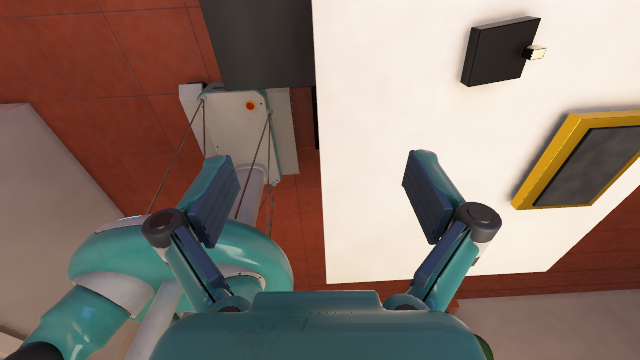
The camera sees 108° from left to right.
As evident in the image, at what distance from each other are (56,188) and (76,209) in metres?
0.165

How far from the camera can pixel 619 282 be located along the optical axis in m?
2.778

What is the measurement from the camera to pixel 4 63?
109.8cm

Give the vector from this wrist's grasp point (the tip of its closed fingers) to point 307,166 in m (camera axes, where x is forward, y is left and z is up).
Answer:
(1.402, 0.081, 0.081)

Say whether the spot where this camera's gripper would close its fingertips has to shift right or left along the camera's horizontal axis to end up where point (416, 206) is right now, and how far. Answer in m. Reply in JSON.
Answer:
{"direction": "right", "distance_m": 0.049}

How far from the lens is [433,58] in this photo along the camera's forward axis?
0.420 meters

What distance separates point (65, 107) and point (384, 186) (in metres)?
1.668

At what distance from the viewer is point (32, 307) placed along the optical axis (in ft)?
3.879

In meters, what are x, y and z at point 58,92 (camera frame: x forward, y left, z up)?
(1.188, 1.311, 0.439)

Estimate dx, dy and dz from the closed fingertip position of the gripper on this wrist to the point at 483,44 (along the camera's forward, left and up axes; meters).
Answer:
(0.245, -0.263, 0.212)

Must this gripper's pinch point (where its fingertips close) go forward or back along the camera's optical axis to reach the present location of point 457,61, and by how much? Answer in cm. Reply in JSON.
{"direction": "forward", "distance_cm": 28.8}

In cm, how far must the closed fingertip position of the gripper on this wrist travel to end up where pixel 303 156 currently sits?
136.3

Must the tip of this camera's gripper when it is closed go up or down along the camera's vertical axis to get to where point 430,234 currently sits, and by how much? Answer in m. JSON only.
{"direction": "down", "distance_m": 0.031}

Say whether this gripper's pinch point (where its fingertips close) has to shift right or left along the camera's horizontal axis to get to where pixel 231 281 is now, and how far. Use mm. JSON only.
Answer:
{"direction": "left", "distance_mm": 188}

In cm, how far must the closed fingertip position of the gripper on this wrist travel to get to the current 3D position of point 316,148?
127.2

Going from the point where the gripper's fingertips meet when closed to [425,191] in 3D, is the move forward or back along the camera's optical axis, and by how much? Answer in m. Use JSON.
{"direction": "back", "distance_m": 0.028}

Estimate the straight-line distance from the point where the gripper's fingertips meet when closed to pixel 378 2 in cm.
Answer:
36.4

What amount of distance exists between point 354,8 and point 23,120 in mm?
1746

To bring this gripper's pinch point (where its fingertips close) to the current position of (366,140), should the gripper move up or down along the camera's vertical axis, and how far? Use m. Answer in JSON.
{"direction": "up", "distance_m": 0.081}

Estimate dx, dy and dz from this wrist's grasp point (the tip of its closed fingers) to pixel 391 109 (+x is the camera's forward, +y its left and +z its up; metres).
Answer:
(0.341, -0.144, 0.136)
